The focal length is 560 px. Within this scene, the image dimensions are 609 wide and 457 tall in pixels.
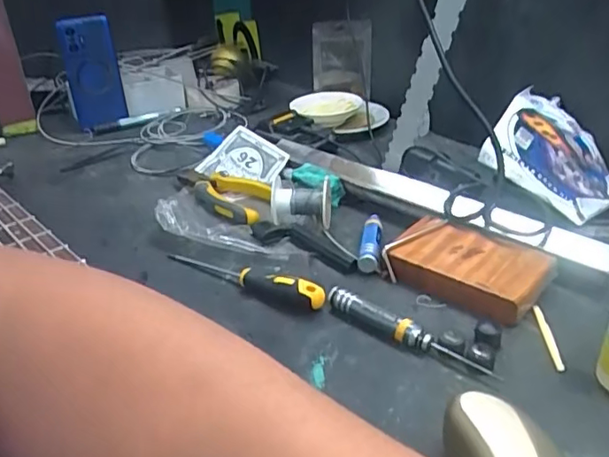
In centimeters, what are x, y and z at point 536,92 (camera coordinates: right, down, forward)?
(24.8, -14.5, 61.1)

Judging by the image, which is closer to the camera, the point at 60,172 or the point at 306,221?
the point at 306,221

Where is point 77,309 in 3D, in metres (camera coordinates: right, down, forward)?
(-0.095, 0.034, 0.229)

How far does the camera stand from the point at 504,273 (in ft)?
1.48

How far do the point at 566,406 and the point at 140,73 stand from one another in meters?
0.77

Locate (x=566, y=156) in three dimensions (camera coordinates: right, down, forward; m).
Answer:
(0.257, -0.071, 0.564)

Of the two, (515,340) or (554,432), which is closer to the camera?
(554,432)

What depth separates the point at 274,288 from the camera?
467 mm

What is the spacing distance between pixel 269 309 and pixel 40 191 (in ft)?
1.32

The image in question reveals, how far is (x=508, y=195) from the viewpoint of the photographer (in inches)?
19.72

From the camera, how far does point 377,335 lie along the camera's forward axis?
16.98 inches

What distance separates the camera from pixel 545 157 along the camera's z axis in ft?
1.80

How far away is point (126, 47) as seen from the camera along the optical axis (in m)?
0.99

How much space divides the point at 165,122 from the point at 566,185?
57.7 cm

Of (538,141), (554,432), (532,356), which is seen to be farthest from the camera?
(538,141)

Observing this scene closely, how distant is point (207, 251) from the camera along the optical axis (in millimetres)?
554

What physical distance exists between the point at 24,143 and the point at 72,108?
105 mm

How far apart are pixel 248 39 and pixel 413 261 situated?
0.78 meters

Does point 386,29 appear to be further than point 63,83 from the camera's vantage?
No

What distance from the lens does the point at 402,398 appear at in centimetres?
38.2

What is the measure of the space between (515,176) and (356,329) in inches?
8.39

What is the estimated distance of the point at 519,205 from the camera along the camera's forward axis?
50.5 cm

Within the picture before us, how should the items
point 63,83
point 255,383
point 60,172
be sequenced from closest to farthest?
point 255,383
point 60,172
point 63,83
